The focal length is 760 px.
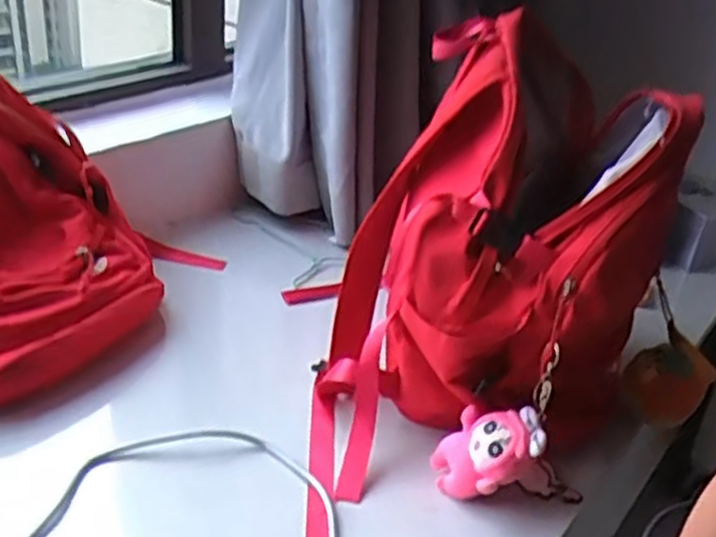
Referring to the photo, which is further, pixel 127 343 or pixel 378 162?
pixel 378 162

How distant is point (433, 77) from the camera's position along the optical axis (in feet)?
3.757

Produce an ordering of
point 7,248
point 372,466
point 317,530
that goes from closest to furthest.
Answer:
point 317,530, point 372,466, point 7,248

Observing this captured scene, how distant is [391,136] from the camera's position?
1.133 metres

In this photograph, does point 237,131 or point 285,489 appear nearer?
point 285,489

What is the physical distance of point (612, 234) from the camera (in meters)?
0.662

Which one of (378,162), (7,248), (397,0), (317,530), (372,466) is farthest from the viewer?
(378,162)

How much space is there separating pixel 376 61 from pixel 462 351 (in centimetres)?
48.4

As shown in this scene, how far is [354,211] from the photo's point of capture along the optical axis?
1135 mm

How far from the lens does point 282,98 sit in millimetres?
1072

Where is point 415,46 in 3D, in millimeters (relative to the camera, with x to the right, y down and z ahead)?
(81, -316, 1089)

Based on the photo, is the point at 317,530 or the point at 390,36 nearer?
the point at 317,530

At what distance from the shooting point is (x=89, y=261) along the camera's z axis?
0.914 m

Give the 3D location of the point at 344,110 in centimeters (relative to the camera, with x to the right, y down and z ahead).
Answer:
(-1.8, -21.5, 104.6)

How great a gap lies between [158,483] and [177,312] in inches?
11.91

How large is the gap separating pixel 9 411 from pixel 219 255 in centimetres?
36.3

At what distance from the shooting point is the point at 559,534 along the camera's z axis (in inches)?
28.74

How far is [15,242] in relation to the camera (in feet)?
2.909

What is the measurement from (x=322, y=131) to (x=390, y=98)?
11.8cm

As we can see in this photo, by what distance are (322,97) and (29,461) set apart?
0.575 meters

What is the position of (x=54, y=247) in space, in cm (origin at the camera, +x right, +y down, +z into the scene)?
(-35.5, -2.4, 90.2)

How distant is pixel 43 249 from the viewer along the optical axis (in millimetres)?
895

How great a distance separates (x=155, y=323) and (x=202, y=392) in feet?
0.423
